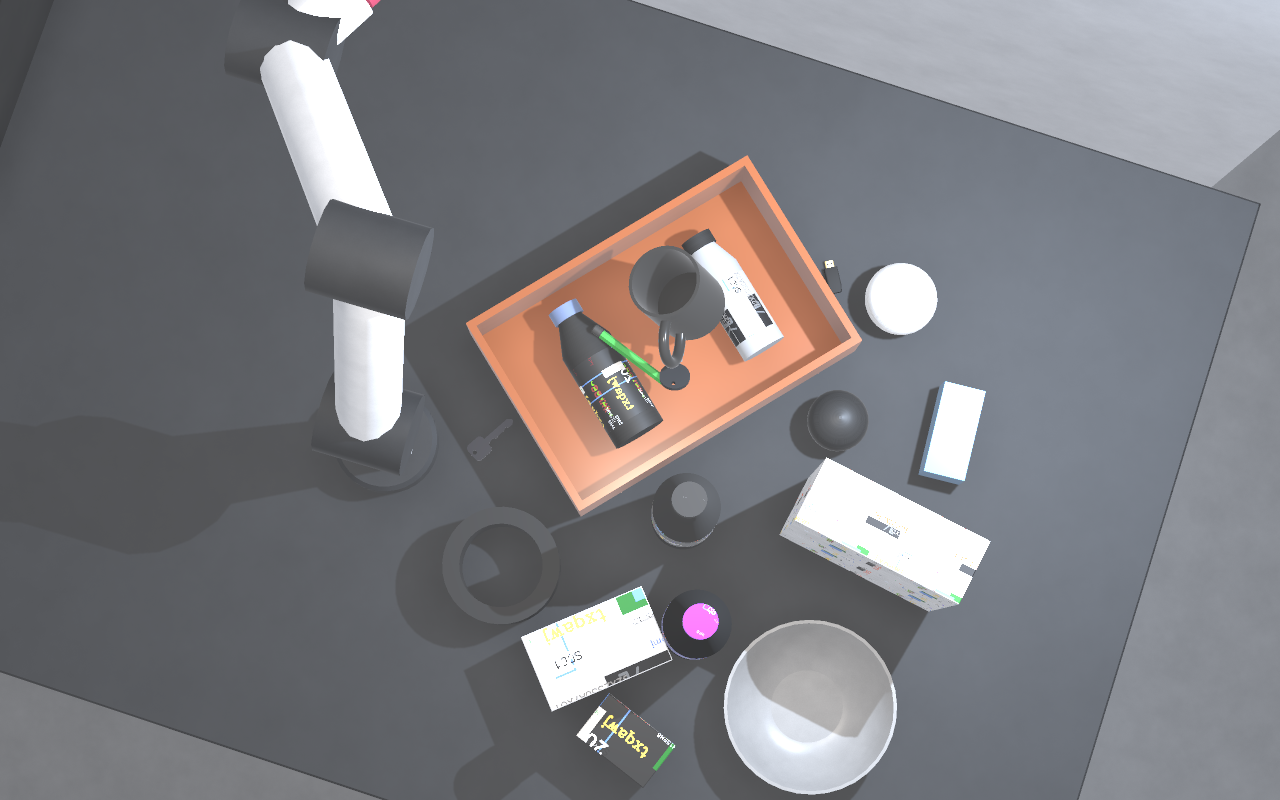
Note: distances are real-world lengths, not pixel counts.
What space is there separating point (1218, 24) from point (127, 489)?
3.535ft

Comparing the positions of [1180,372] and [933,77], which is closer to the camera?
[1180,372]

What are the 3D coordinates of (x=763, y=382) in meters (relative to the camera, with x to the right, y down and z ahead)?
(0.116, -0.016, 2.366)

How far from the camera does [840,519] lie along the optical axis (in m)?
2.139

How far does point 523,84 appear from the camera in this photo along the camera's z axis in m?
2.399

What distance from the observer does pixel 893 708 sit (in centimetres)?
229.0

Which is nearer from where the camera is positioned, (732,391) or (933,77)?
(732,391)

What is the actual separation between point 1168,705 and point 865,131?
108.4cm

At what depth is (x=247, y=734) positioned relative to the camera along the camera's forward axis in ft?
7.642

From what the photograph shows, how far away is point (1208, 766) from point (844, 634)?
1020 mm

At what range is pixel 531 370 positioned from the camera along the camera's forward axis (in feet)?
7.761

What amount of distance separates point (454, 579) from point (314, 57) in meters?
0.533

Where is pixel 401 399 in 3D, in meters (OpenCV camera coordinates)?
(-0.201, 0.000, 2.134)

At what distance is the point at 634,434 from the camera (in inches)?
90.91

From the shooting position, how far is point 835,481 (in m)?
2.143

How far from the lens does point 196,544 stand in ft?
7.705
